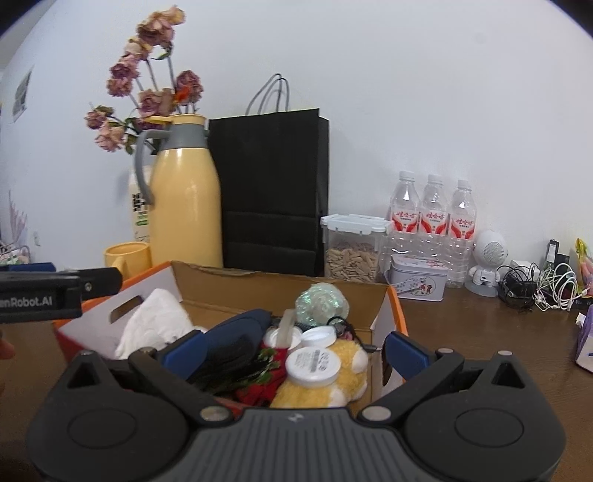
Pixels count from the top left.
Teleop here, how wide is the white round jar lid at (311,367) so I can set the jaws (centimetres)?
3.9 cm.
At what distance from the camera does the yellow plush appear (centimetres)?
19.4 cm.
